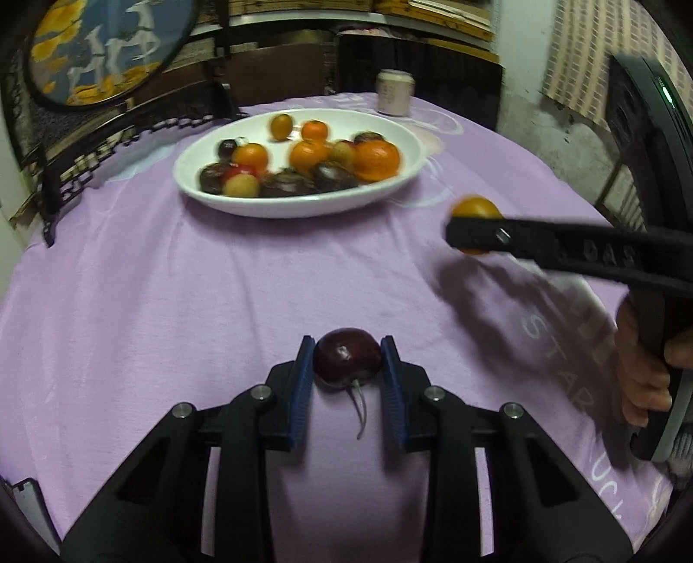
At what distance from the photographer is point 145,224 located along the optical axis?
201 mm

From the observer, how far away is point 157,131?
30.9 centimetres

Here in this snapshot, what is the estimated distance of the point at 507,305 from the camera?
0.158m

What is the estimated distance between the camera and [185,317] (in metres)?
0.140

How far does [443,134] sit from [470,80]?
1075 millimetres

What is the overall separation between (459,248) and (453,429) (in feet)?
0.321

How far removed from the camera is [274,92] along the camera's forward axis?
874mm

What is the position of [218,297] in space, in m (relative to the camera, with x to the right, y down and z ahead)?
(-0.080, 0.014, 0.152)

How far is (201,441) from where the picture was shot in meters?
0.060

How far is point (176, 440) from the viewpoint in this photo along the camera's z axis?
0.050 meters

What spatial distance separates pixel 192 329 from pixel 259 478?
116 millimetres

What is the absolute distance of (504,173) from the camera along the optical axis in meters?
0.287

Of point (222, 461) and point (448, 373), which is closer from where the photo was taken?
point (222, 461)

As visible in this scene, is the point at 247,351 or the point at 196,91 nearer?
the point at 247,351

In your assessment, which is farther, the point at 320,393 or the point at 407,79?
the point at 407,79

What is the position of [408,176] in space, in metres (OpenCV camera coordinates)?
(0.048, -0.076, 0.193)

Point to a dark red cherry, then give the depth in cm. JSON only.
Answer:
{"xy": [347, 362], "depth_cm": 10.4}

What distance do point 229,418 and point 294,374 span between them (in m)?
0.032
